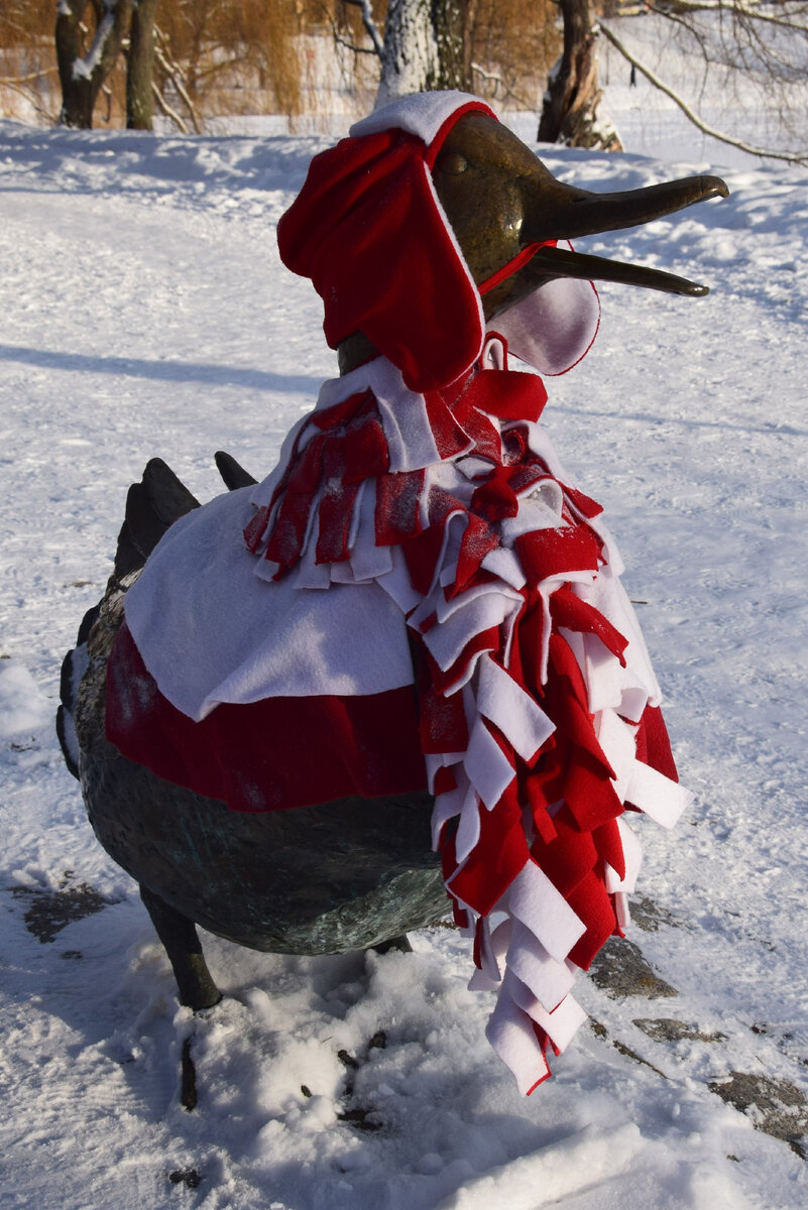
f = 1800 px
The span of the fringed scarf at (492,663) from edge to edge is 0.20 m.
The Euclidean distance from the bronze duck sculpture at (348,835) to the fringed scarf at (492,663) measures 0.25 m.
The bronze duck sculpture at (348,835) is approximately 0.50 m in width.
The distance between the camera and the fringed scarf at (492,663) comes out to 1.61 m.
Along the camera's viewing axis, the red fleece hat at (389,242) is 1.65 m out.
